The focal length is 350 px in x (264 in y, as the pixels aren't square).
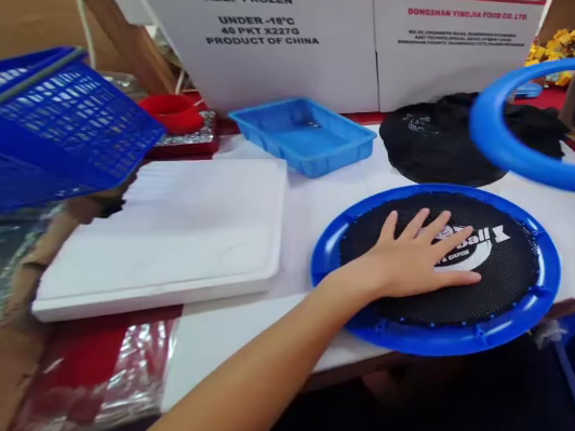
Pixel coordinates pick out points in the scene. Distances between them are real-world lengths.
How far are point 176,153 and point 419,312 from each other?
3.129 feet

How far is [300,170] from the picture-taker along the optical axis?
578 mm

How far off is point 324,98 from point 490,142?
408 mm

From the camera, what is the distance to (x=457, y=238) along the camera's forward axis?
414mm

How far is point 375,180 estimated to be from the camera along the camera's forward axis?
55.4 centimetres

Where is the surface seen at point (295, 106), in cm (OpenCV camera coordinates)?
(0.5, -25.4, 67.1)

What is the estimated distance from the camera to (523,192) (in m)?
0.46

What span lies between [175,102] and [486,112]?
0.49 meters

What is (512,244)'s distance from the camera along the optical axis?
1.275 feet

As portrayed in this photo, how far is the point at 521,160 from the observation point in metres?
0.30

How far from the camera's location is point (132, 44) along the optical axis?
63.5 centimetres

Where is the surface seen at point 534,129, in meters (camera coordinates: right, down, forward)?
(0.400, -0.198, 0.504)

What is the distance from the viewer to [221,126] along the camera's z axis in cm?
72.7

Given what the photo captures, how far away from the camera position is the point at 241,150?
0.65m

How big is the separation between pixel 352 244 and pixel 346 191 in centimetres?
14.0

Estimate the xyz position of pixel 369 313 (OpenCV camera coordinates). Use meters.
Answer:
(0.075, 0.131, 0.375)

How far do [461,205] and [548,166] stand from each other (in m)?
0.19
